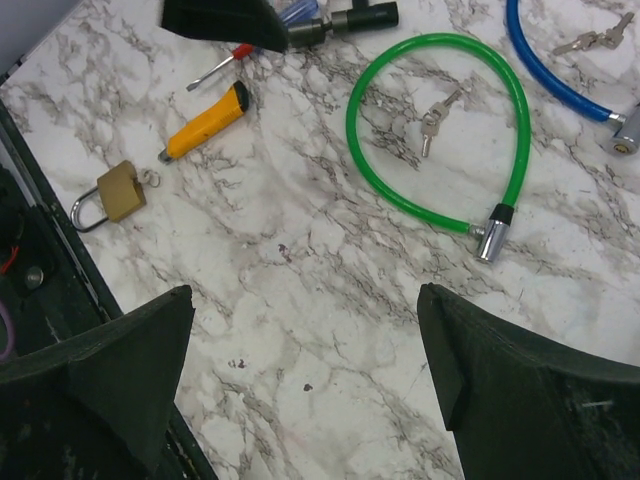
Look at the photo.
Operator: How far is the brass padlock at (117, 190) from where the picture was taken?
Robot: From the lens, the brass padlock at (117, 190) is about 49.8 centimetres away.
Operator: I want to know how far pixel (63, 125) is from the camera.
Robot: The z-distance from the camera to pixel (63, 125) is 56.2 centimetres.
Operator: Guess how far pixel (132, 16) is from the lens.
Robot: Pixel (132, 16) is at a depth of 56.3 centimetres.
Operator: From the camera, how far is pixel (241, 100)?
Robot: The camera is separated from pixel (241, 100) by 46.5 centimetres.
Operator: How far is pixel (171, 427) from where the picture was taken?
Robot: Seen from the camera, pixel (171, 427) lies at a depth of 44.4 centimetres.
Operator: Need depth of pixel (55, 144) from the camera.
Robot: The camera sees pixel (55, 144) at a depth of 56.1 centimetres.
